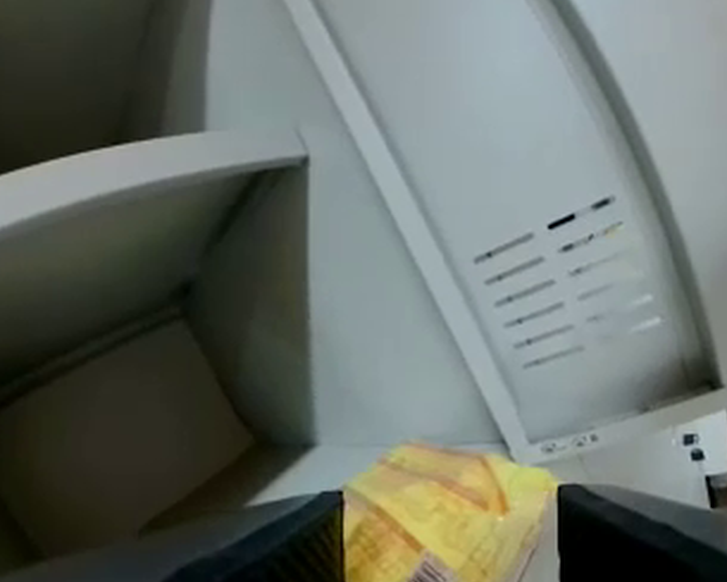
From the camera's viewpoint, the closer of point (132, 428) and point (239, 423) is point (132, 428).
Looking at point (542, 84) and point (170, 416), the camera sits closer to point (542, 84).
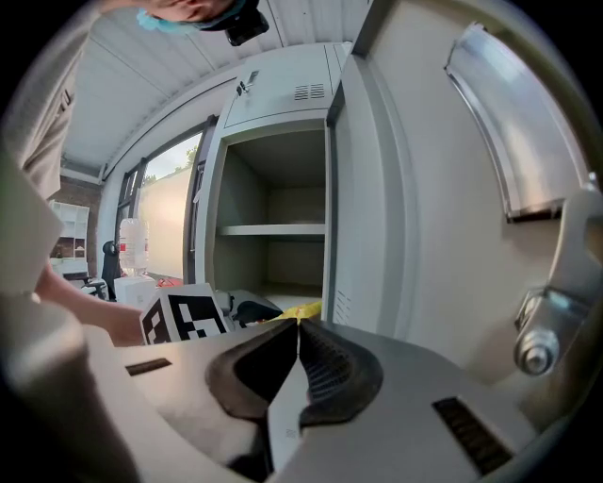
From the camera's viewpoint, the closer of point (247, 258) and the packet @ (300, 310) is the packet @ (300, 310).
Looking at point (286, 262) and point (398, 249), the camera sits closer to point (398, 249).
